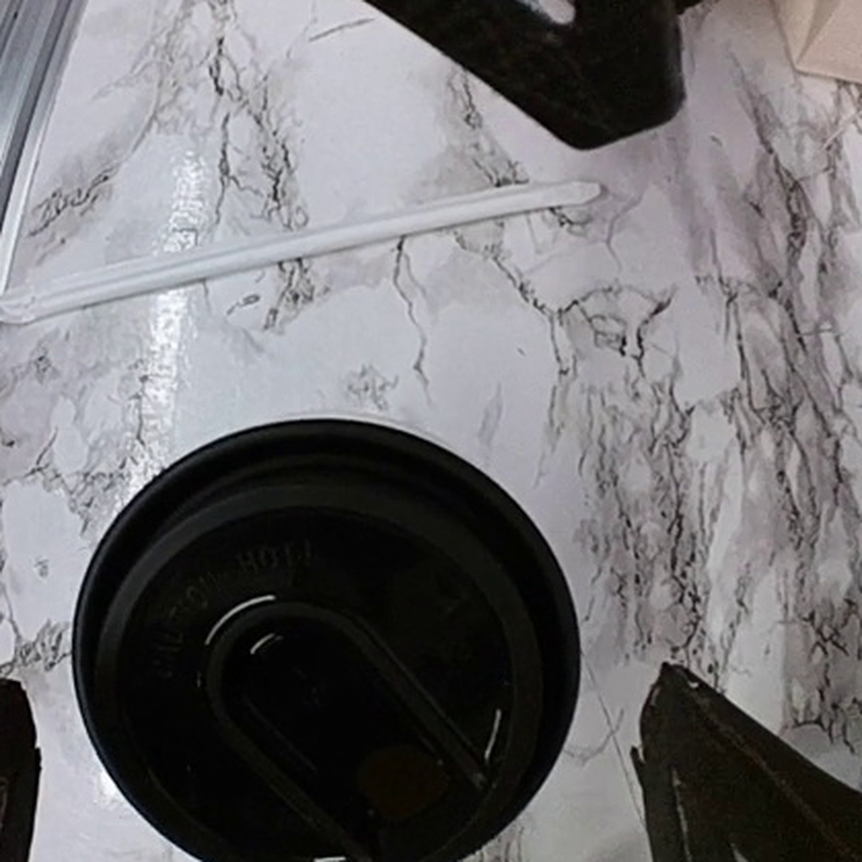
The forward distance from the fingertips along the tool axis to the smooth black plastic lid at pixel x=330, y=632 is 1 centimeter.
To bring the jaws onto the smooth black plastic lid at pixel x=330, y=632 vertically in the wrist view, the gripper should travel 1 centimeter up.
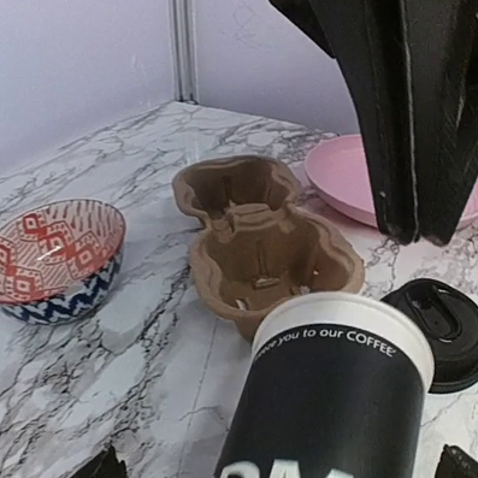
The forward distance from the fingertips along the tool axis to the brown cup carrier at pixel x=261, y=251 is 21 centimeters.
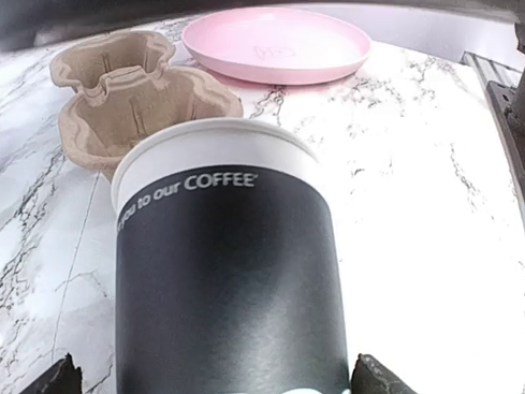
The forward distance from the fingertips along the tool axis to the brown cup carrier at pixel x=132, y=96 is 18 centimeters.
